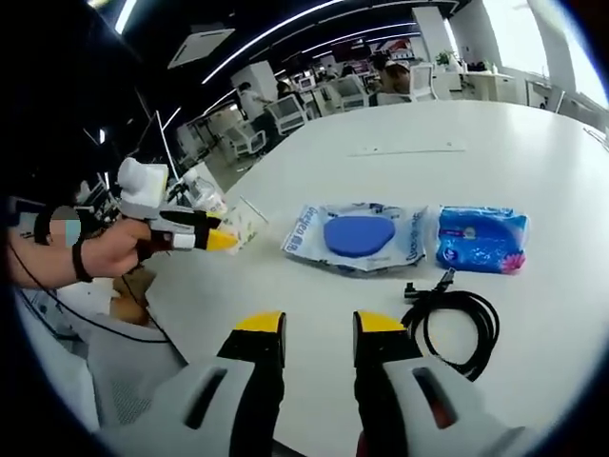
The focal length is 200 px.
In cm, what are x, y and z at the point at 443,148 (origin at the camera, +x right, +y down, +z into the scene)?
(30.5, -17.5, 37.5)

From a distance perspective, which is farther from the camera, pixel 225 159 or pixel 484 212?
pixel 225 159

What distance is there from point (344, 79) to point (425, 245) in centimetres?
279.2

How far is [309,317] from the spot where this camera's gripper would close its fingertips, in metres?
0.110

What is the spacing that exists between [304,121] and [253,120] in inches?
47.04

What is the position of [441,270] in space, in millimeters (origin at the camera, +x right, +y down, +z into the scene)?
(148, 56, 195)

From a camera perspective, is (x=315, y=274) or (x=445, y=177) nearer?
(x=315, y=274)

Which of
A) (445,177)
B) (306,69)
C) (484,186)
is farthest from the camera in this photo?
(306,69)

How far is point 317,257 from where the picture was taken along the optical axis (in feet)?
0.897

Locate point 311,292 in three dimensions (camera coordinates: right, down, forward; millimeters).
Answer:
(-2, 89, 246)

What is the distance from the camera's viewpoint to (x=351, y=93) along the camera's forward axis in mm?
2302

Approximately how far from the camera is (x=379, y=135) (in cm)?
54.8

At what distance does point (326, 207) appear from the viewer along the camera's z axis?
0.343 meters

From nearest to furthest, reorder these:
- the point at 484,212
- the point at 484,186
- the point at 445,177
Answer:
the point at 484,212 < the point at 484,186 < the point at 445,177

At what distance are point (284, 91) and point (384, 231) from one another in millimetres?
3169

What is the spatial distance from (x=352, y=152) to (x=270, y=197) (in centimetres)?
24.8

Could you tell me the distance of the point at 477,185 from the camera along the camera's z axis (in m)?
0.258

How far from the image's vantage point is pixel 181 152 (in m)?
4.533

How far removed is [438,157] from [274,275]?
0.400 m

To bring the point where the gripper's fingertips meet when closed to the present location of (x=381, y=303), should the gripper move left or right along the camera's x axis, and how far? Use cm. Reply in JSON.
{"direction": "right", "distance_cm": 6.4}

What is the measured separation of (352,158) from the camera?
0.486m

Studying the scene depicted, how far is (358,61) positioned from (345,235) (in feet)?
10.886

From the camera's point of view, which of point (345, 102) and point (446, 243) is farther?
point (345, 102)

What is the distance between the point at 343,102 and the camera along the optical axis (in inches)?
96.89

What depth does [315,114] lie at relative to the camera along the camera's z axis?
10.297ft

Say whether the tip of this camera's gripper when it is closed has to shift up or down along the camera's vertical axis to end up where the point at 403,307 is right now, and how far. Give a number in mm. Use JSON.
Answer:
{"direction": "down", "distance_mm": 35}

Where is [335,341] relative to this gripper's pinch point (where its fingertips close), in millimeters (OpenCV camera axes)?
(12, 71, 60)
